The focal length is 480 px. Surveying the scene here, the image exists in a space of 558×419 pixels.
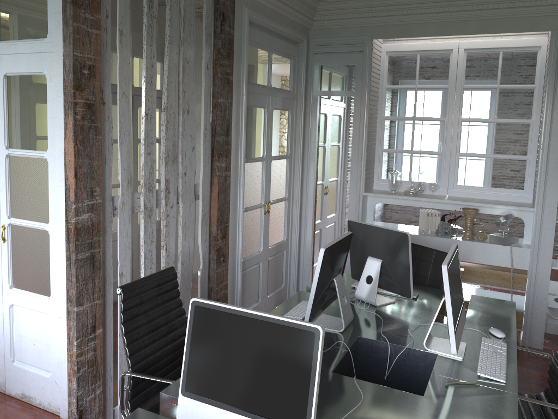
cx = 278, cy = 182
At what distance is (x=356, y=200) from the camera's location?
15.5ft

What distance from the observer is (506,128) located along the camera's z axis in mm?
4429

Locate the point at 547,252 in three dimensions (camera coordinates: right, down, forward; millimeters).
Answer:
(2253, 586, 4051)

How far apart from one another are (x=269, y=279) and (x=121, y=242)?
6.82ft

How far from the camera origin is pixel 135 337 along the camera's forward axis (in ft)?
7.65

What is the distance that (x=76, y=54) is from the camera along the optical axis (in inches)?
90.3

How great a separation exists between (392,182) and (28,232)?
3.17 m

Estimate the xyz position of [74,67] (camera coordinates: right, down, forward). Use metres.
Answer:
(-0.97, -0.54, 2.30)

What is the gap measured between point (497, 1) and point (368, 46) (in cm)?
113

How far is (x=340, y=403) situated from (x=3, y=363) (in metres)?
2.42

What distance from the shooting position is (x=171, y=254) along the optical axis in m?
3.16

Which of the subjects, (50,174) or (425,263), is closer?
(50,174)

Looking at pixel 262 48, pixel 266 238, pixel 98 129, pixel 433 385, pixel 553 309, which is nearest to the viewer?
pixel 433 385

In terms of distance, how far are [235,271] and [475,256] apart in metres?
2.15

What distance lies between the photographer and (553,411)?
2.39m

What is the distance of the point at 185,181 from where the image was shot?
10.6 ft

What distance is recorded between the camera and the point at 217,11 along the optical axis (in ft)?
11.1

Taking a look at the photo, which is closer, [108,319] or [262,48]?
[108,319]

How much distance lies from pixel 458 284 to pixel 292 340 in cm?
130

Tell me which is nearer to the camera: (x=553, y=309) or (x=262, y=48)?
(x=262, y=48)

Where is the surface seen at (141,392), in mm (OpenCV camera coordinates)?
(-665, 1018, 2342)

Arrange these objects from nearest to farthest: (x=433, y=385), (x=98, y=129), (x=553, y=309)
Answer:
(x=433, y=385)
(x=98, y=129)
(x=553, y=309)

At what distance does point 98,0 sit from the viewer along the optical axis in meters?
2.39
